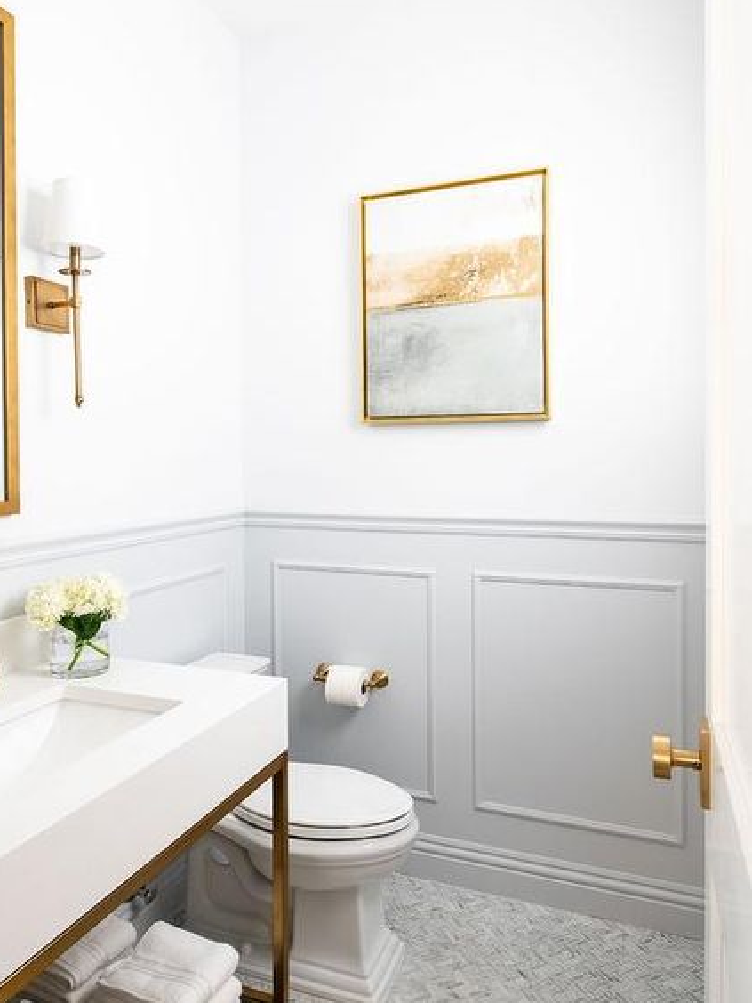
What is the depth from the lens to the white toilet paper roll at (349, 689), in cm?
228.7
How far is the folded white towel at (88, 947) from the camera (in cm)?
154.3
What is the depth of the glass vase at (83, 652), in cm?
158.4
